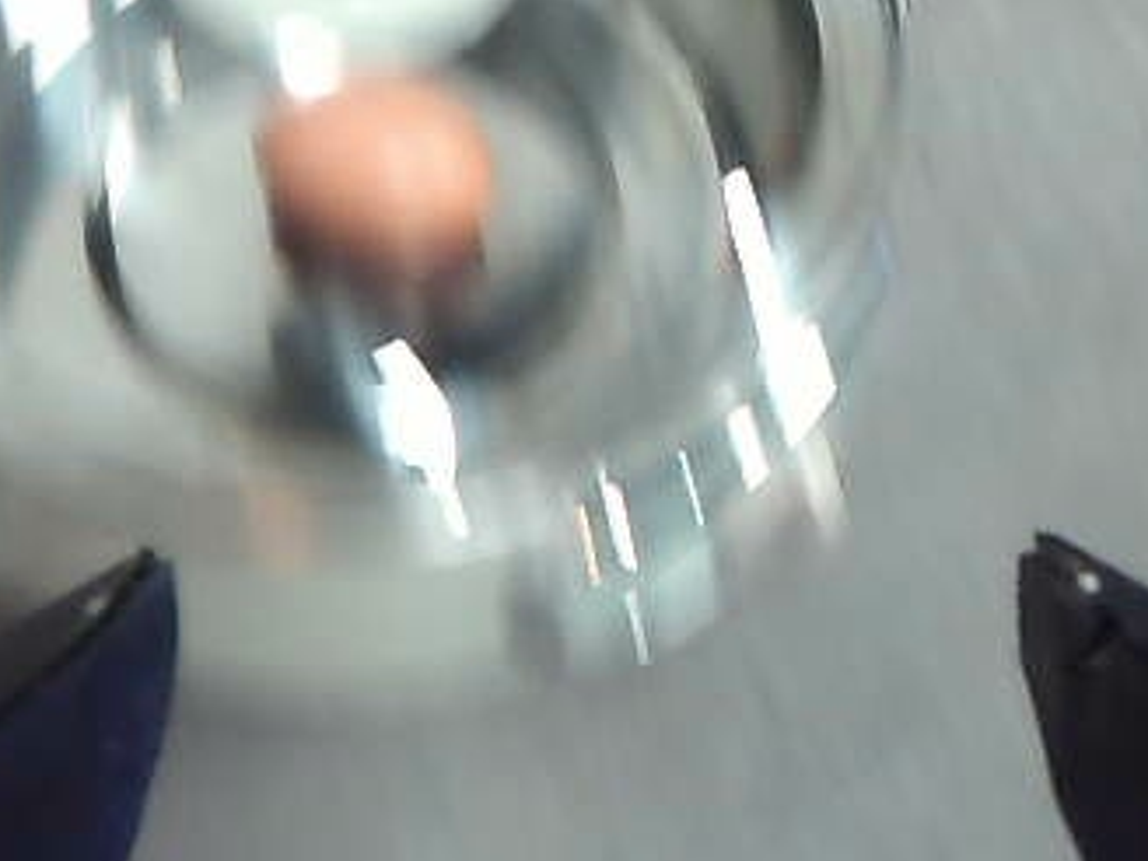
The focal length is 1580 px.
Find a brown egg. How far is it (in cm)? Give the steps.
Pixel: (376, 169)
Edge pixels: (275, 208), (493, 157)
Size in pixels = √((493 − 275)² + (208 − 157)²) = 224 px
Real size ≈ 5.7 cm
Depth = focal length × real size ÷ size in pixels = 1580 × 5.7 ÷ 224 = 40.2 cm
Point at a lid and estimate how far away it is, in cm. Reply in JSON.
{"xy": [313, 1], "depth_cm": 28.9}
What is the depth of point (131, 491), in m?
0.276
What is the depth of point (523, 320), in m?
0.434
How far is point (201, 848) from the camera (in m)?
0.379
